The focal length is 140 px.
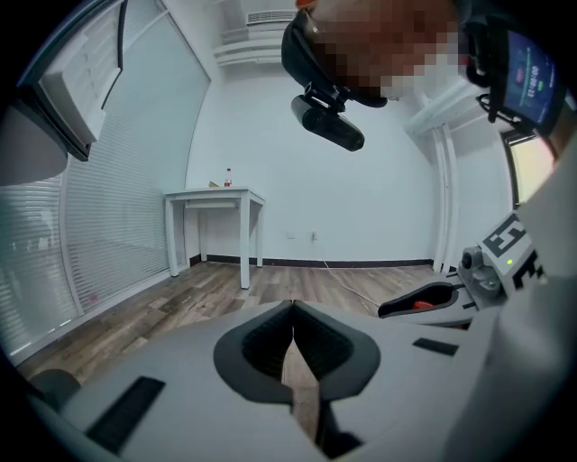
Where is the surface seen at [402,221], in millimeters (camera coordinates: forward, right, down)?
(1471, 1465, -151)

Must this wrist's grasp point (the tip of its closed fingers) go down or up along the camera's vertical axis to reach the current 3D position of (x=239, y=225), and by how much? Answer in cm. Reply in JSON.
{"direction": "up", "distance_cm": 14.3}

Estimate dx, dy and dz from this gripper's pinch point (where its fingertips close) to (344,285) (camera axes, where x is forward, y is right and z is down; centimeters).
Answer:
(97.1, 46.5, 39.8)

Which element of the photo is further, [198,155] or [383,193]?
[383,193]

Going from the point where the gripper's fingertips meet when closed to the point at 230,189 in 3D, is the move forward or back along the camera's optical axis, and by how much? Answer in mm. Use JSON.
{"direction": "forward", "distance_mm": 754}

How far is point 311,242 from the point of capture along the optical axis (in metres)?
1.499

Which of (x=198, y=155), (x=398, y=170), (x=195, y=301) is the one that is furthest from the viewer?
(x=398, y=170)

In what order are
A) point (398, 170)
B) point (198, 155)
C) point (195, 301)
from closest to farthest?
1. point (195, 301)
2. point (198, 155)
3. point (398, 170)

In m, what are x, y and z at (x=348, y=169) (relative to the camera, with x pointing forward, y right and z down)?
(1.397, 0.668, -0.729)

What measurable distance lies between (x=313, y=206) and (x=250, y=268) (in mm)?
956

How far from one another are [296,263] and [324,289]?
0.542 metres

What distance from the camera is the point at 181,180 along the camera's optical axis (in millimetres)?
1097

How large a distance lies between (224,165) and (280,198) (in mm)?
745

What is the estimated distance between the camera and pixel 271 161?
1.371 metres

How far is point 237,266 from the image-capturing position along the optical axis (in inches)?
55.95

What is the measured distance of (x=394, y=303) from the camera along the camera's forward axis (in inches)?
5.21

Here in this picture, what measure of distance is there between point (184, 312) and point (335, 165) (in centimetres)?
183.1

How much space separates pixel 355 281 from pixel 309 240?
2.080ft

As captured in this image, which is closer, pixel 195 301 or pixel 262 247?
pixel 195 301

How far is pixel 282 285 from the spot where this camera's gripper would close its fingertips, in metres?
1.030

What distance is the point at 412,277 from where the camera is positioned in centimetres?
114.1

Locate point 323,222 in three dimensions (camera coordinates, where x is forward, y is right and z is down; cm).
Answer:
(147.3, 36.9, -11.8)

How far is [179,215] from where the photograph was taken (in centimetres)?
113.3

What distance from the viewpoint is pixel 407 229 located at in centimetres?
148.4

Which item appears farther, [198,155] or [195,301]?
[198,155]

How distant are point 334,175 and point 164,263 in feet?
6.281

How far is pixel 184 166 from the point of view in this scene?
43.05 inches
